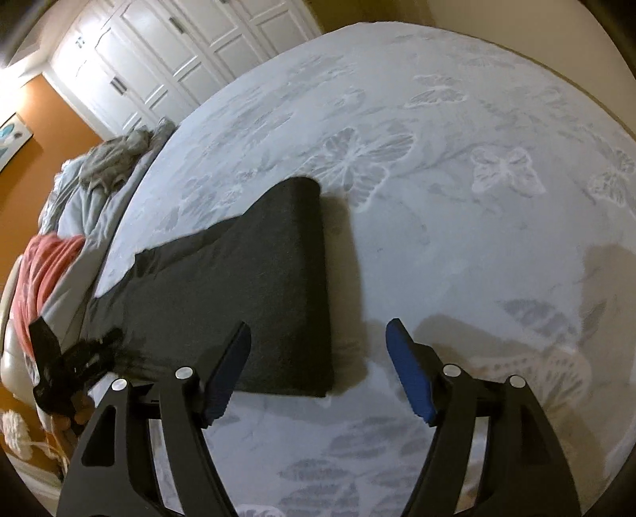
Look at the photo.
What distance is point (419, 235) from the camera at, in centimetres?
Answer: 15.6 centimetres
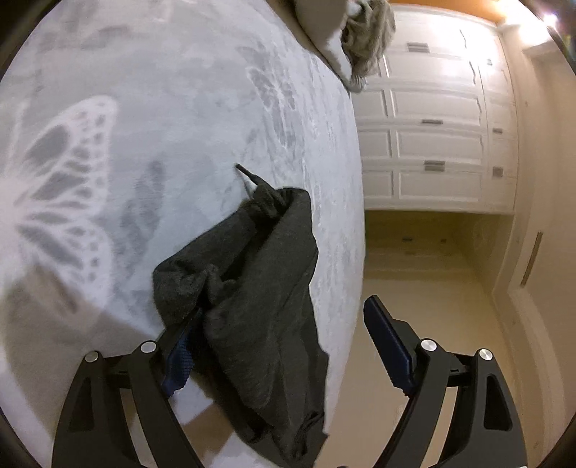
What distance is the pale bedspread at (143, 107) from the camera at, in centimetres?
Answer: 7.3 centimetres
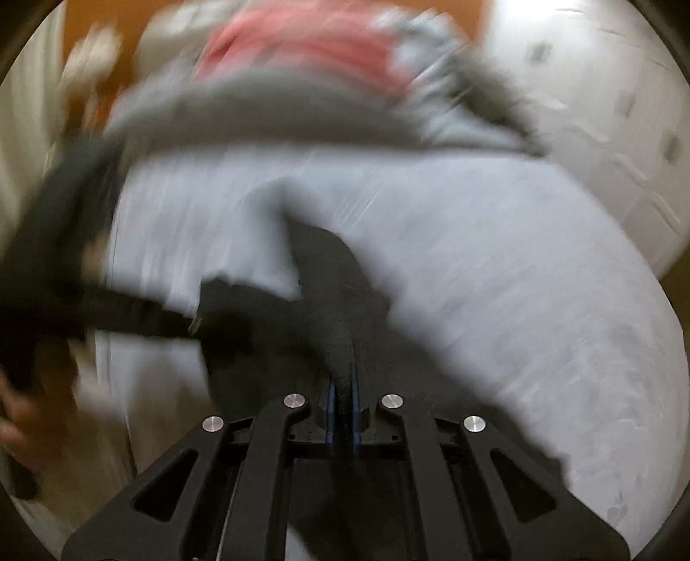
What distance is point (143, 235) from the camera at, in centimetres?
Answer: 30.9 centimetres
